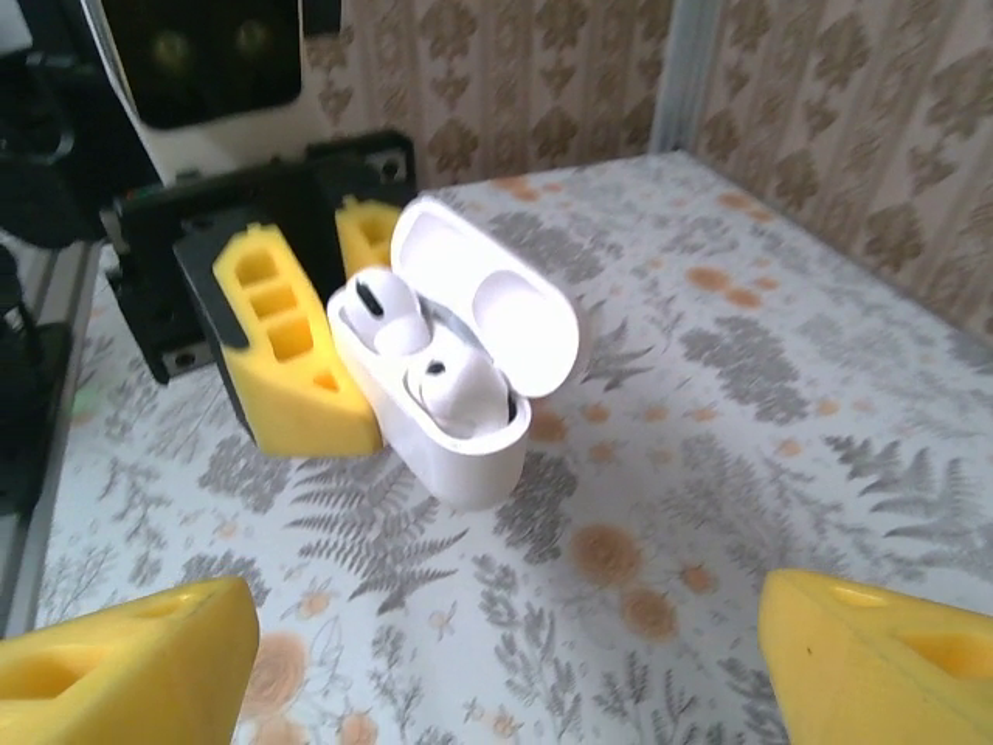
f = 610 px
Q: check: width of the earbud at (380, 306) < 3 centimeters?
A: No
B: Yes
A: B
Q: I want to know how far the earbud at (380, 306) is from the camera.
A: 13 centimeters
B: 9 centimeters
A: A
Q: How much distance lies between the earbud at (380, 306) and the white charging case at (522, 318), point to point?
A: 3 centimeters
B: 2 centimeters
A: A
